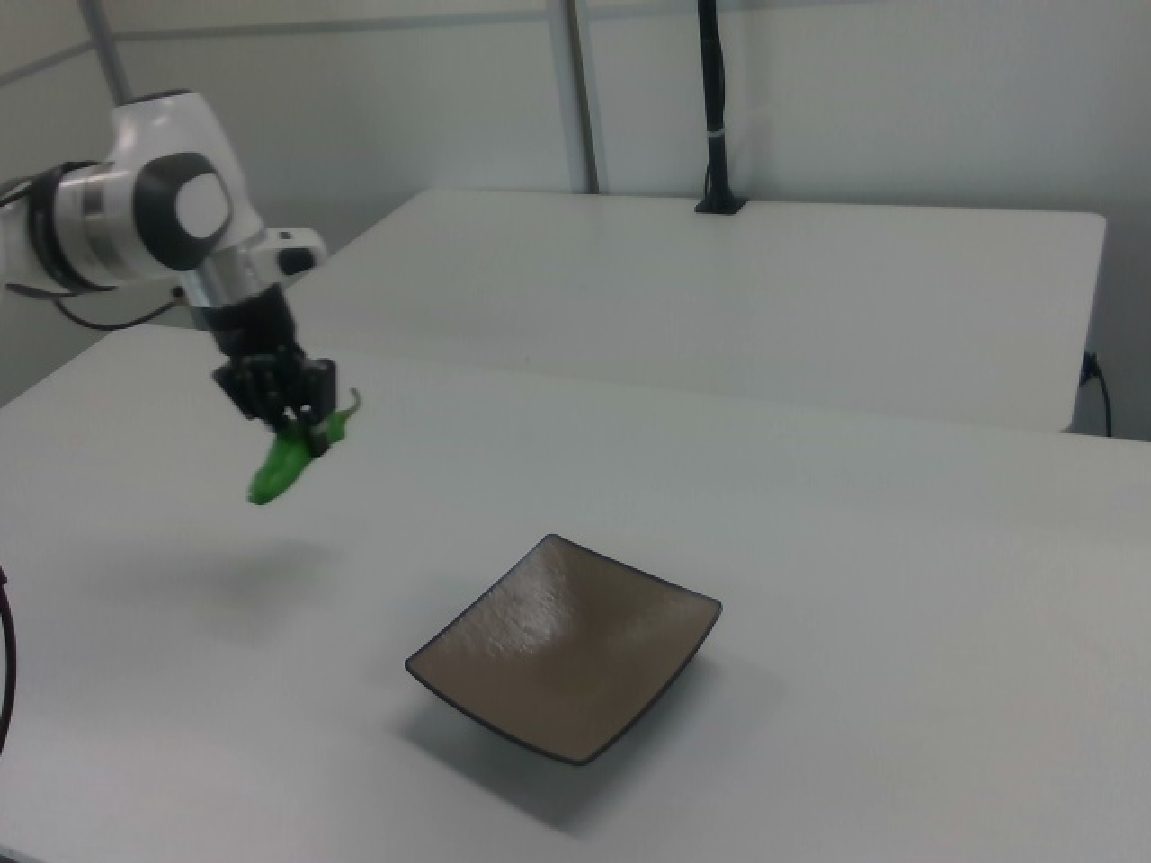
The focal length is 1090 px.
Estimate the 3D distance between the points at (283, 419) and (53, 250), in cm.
29.0
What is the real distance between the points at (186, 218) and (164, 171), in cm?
3.9
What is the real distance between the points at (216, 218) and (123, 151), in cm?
8.5
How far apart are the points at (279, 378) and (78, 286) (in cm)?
20.1
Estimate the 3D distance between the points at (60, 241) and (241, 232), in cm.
15.2
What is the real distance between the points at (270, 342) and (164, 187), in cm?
19.3
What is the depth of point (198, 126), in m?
0.910
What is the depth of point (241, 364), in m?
1.046
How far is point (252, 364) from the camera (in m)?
1.039
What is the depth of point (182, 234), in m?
0.855
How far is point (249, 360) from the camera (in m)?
1.039
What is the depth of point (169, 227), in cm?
84.8
